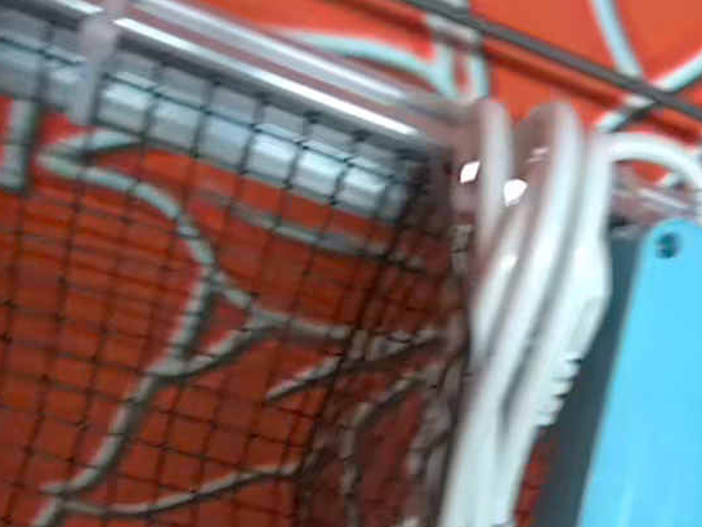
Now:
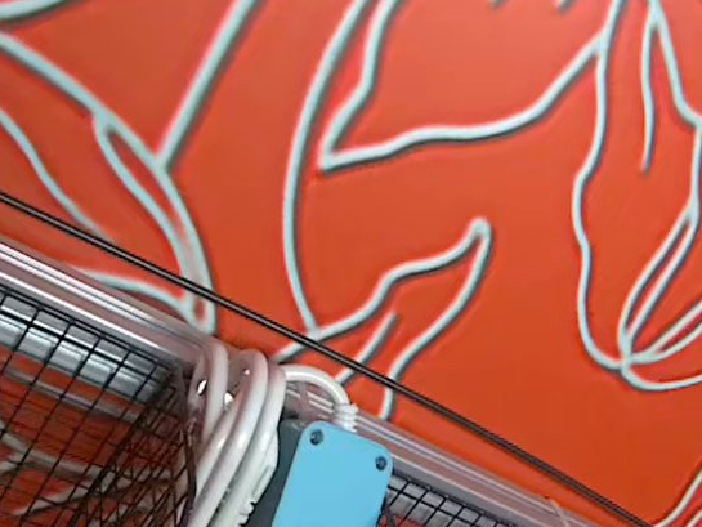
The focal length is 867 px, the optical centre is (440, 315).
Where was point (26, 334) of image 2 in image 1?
[204, 128]
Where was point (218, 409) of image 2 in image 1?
[499, 207]
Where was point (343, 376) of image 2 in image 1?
[701, 148]
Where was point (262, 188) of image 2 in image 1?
out of view
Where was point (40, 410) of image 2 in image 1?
[251, 248]
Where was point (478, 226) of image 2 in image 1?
out of view
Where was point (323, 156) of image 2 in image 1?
out of view
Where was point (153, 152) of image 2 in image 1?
out of view
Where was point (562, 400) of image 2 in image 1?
out of view
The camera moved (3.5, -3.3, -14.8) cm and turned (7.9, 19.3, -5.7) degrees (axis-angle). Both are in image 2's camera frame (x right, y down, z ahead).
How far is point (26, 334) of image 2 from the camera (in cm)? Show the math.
Match in image 1: (204, 128)
Lens distortion: small, but non-square pixels can throw off triangulation
Estimated depth ≈ 34.7 cm
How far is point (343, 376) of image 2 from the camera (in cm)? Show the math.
Match in image 1: (701, 148)
Lens distortion: small, but non-square pixels can throw off triangulation
Estimated depth ≈ 44.9 cm
